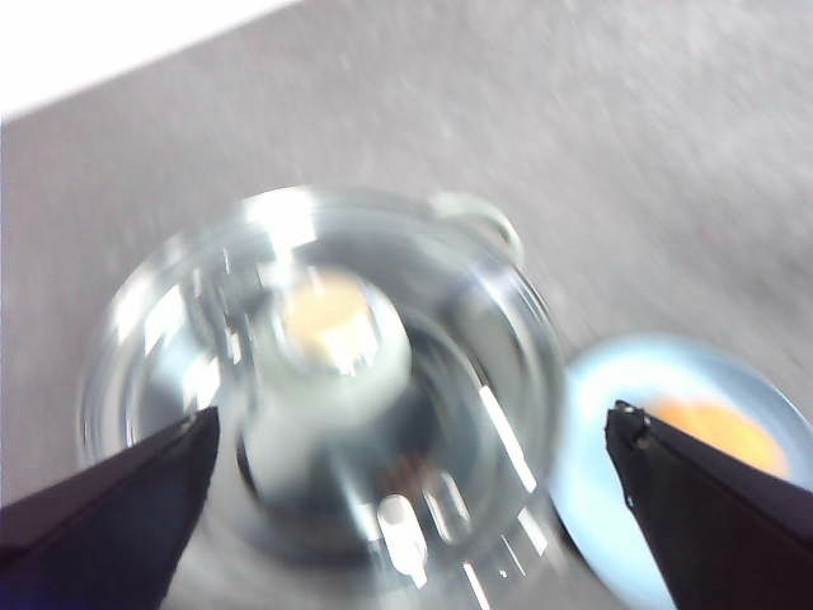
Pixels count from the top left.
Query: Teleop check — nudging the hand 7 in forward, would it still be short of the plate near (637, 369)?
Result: yes
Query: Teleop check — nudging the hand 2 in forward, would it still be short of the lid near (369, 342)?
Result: yes
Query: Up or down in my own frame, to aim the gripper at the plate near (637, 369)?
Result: down
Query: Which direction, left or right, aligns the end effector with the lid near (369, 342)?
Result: left
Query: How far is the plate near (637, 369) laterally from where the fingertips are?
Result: right 6.7 in
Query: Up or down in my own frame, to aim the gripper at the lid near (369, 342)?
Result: down
